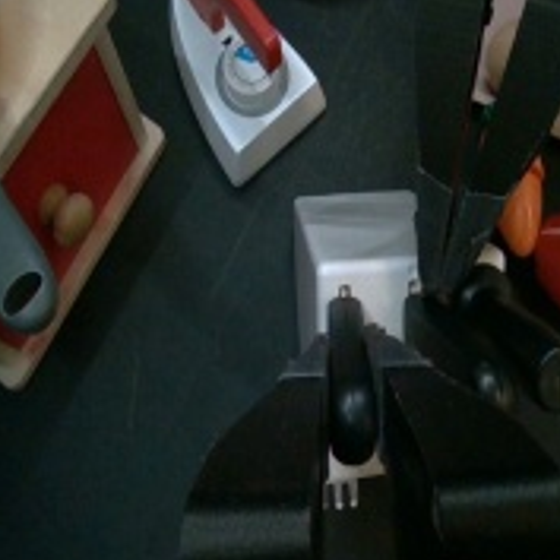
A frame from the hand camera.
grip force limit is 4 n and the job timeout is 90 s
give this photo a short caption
robot gripper above a dark tabletop with toys
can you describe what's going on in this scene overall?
a black gripper reaches in from the bottom over a dark surface, with a black-handled item between its jaws and a silvery, boxy object just beyond. a toy-like iron with a red handle sits near the top, and a wooden piece with a red panel and round knobs is on the left. some orange and red items are partly visible on the right.
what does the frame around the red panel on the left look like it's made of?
it looks like it's made of light-colored wood.
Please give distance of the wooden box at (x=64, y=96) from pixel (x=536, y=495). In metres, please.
They're about 0.226 metres apart.
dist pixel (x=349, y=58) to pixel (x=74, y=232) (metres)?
approx 0.188 metres
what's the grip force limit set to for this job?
the grip force limit is 4 n.
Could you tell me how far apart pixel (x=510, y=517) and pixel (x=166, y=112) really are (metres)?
It comes to 0.292 metres.
